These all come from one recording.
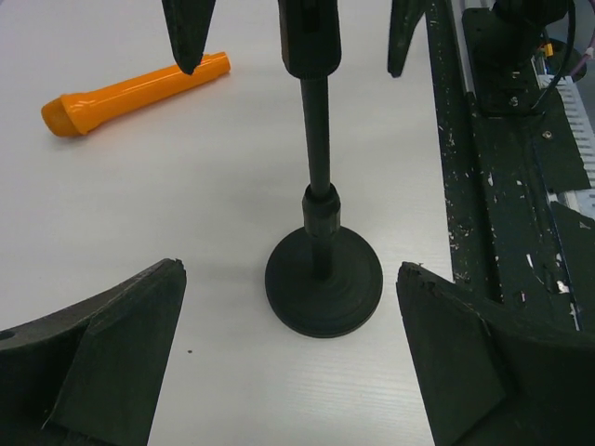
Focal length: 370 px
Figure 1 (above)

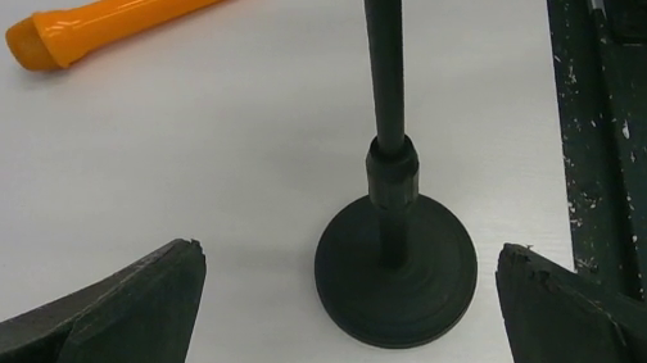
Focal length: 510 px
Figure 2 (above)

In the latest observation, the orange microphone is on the left.
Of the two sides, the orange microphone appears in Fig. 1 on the left.
